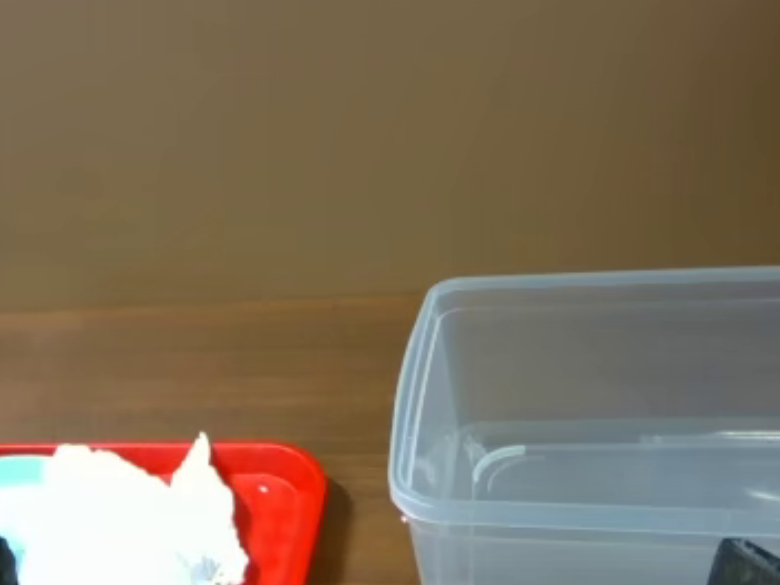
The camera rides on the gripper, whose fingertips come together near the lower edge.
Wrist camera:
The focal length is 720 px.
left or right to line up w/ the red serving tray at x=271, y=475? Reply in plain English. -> In this image, the red serving tray at x=271, y=475 sits on the gripper's left.
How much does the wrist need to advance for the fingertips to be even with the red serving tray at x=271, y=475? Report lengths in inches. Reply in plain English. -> Only counting the approach direction, the red serving tray at x=271, y=475 is forward of the fingertip plane by 10.3 inches.
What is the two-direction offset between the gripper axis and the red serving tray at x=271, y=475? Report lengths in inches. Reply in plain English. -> Aligning the claw with the red serving tray at x=271, y=475 in the gripper frame takes 2.1 inches left and 7.3 inches down.
